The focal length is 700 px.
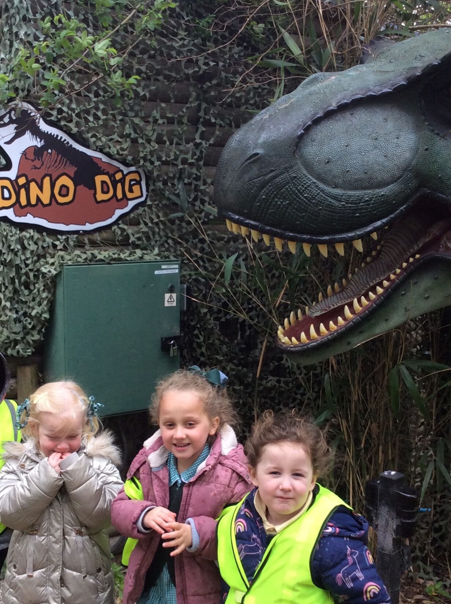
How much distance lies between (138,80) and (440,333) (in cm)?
218

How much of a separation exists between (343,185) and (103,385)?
1.89m

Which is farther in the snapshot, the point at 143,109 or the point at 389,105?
the point at 143,109

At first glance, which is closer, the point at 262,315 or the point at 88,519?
the point at 88,519

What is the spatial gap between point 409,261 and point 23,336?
2044 mm

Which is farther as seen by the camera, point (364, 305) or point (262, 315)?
point (262, 315)

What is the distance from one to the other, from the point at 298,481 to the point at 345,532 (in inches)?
6.5

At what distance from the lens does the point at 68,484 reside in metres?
2.22

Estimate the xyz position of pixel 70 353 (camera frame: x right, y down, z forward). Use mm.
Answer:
(-819, 275, 3660)

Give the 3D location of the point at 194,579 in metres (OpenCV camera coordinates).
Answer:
(-0.09, 0.83, 2.05)

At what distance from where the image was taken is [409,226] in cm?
283

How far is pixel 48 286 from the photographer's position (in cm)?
367

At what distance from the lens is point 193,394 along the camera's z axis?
208 centimetres

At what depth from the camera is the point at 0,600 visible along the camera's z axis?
123 inches

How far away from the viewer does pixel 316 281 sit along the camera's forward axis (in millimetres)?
3523

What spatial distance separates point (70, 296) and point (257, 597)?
2247 mm

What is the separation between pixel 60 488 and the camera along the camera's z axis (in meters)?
2.33

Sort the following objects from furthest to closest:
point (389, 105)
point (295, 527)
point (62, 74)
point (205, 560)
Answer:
point (62, 74) > point (389, 105) > point (205, 560) > point (295, 527)

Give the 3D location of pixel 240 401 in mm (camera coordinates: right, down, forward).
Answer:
(98, 659, 4622)

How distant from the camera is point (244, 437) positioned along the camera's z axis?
4.61 meters

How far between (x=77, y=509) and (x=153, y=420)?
0.41 m

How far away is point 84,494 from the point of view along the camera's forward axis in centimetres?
224

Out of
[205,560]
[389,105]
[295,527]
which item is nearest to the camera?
[295,527]
